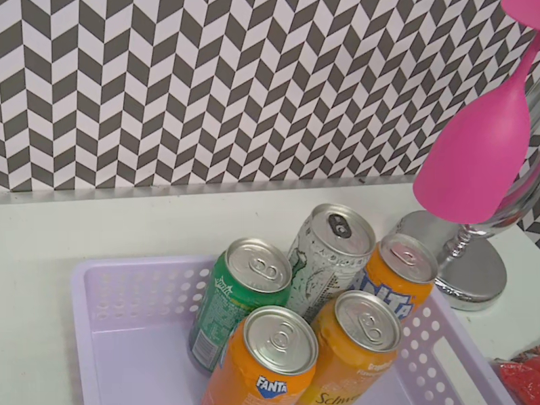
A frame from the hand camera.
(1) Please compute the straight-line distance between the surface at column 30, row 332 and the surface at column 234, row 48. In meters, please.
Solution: roughly 0.350 meters
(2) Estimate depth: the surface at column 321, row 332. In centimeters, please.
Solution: roughly 35.8 centimeters
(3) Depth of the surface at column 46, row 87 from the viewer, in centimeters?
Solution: roughly 44.8 centimeters
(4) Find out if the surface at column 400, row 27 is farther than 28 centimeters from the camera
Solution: yep
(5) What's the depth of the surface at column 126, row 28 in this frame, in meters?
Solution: roughly 0.458 meters
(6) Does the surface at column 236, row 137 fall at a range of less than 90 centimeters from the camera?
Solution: yep
